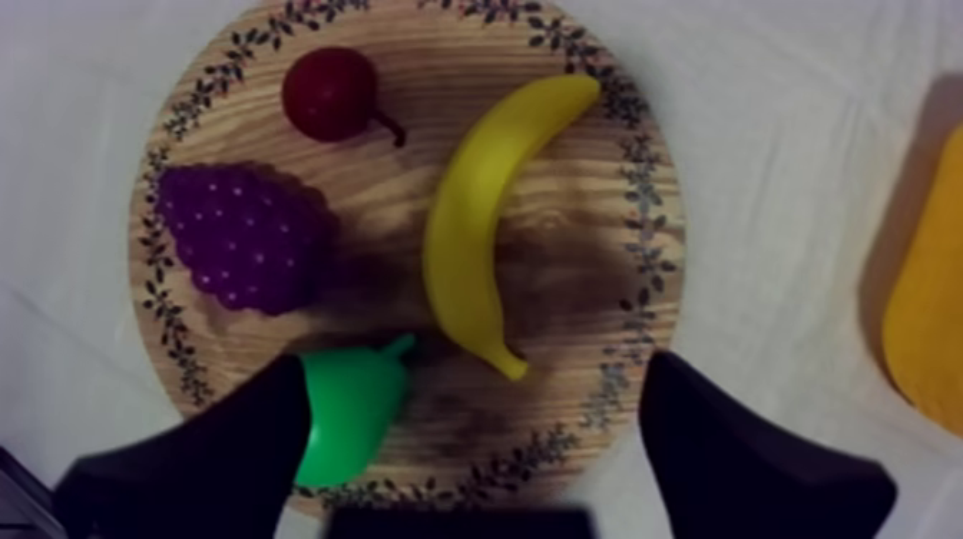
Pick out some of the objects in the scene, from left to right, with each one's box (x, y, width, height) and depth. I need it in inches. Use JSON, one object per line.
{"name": "round wooden plate", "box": [129, 0, 555, 516], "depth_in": 10.7}
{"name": "purple toy grapes", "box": [158, 165, 179, 150], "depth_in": 9.1}
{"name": "red toy cherry", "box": [282, 47, 124, 101], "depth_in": 9.1}
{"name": "yellow toy banana", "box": [423, 75, 176, 305], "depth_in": 9.6}

